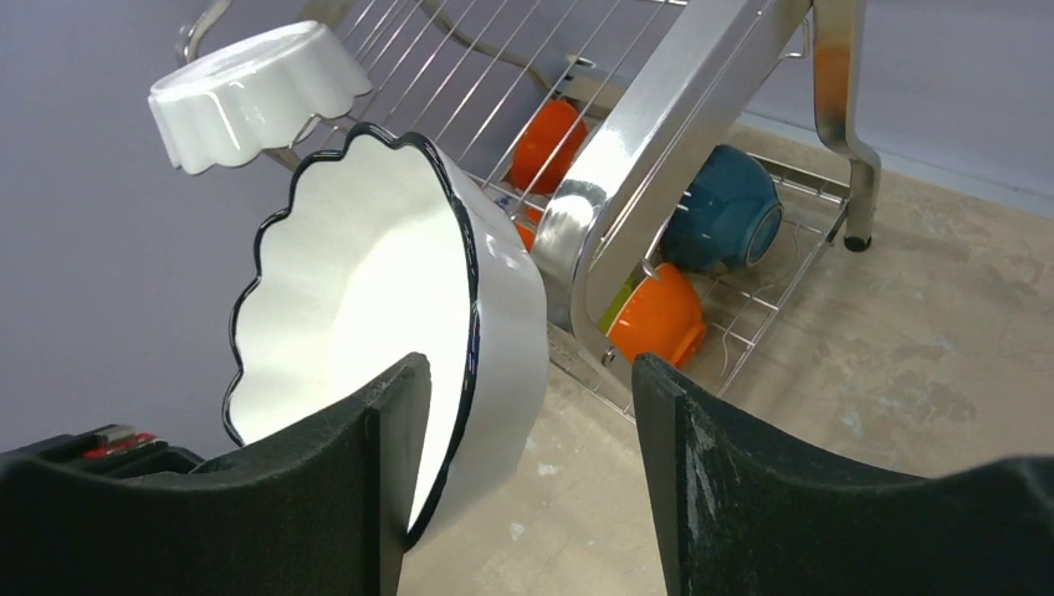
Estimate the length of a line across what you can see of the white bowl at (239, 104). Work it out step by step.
Physical span: about 12.3 cm
Edges: (161, 136), (350, 56)
Span in the image = sqrt((350 - 161)^2 + (136 - 56)^2) = 205 px
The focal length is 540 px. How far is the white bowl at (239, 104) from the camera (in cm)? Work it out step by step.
Distance = focal length * physical span / span in the image = 540 * 12.3 / 205 = 32.4 cm
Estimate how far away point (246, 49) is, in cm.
34.3
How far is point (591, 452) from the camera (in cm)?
56.7
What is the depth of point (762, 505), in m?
0.064
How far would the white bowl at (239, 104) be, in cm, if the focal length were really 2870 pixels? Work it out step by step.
Distance = focal length * physical span / span in the image = 2870 * 12.3 / 205 = 172.2 cm
